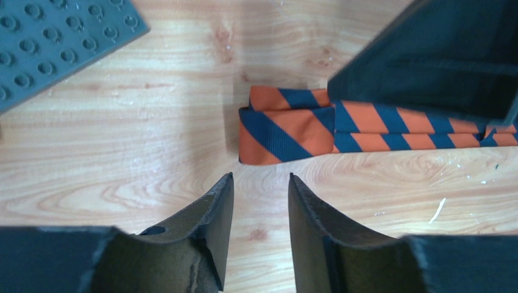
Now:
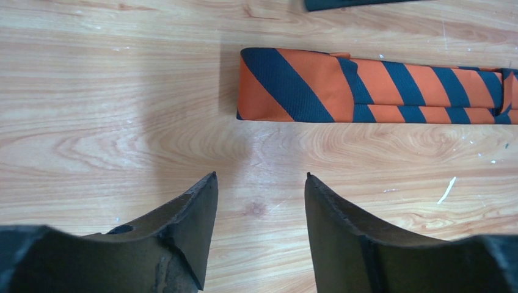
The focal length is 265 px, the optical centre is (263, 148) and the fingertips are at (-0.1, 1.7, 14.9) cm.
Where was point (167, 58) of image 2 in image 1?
[182, 120]
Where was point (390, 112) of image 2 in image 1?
[374, 141]
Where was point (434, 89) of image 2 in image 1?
[416, 121]
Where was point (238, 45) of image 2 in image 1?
[237, 104]
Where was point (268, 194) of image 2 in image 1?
[269, 222]
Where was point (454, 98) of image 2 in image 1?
[438, 126]
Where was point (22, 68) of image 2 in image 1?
[79, 138]
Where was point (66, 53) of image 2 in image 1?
[108, 124]
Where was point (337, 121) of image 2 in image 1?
[316, 154]
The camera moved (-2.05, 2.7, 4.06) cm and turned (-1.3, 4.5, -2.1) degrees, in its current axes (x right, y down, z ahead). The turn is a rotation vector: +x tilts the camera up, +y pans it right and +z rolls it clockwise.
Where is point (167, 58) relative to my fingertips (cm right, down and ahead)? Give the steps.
In image 1: (182, 120)
Lens distortion: small
Without the rotation = (182, 120) rotated by (1.3, -4.5, 2.1) degrees = (160, 110)
Shift in y = 110 - 58 = 52 px
Pixels from centre = 110 - 148 = -38 px
Depth = (focal length × move down - pixels from centre × move ahead) / shift = (265 × 2.7 - (-38) × 4.06) / 52 = (715.5 - (-154.28)) / 52 = 869.78 / 52 = 16.7 cm
Right of the camera = (x - centre x) × depth / focal length = (167 - 263) × 16.7 / 265 = -6.0 cm
Down from the camera = (y - centre y) × depth / focal length = (58 - 148) × 16.7 / 265 = -5.7 cm
From the fingertips = (right, down, depth) - fingertips = (-6.0, -5.7, 16.7) - (-0.1, 1.7, 14.9) = (-5.9, -7.4, 1.8) cm
Between the fingers? no
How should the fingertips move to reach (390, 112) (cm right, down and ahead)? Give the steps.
In image 1: (374, 141)
Lens distortion: small
Without the rotation = (374, 141) rotated by (1.3, -4.5, 2.1) degrees = (351, 139)
Shift in x = 351 - 390 = -39 px
Pixels from centre = 351 - 263 = 88 px
Depth = (focal length × move right - pixels from centre × move ahead) / shift = (265 × (-2.05) - 88 × 4.06) / (-39) = (-543.25 - 357.28) / (-39) = -900.53 / (-39) = 23.1 cm
Right of the camera = (x - centre x) × depth / focal length = (390 - 263) × 23.1 / 265 = 11.1 cm
Down from the camera = (y - centre y) × depth / focal length = (112 - 148) × 23.1 / 265 = -3.1 cm
From the fingertips = (right, down, depth) - fingertips = (11.1, -3.1, 23.1) - (-0.1, 1.7, 14.9) = (11.2, -4.8, 8.2) cm
Between the fingers? no
